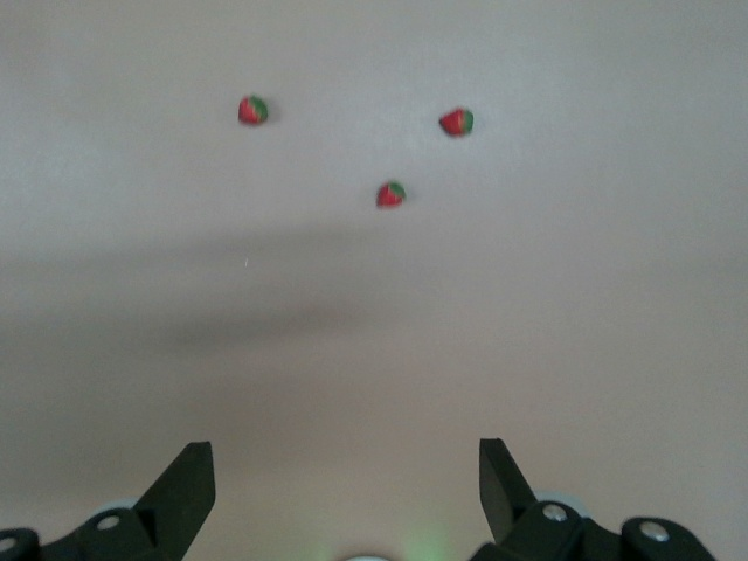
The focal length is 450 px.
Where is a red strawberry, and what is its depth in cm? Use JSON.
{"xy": [456, 123], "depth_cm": 53.7}
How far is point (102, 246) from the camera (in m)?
0.58
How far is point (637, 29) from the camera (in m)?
0.53
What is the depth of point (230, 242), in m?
0.58
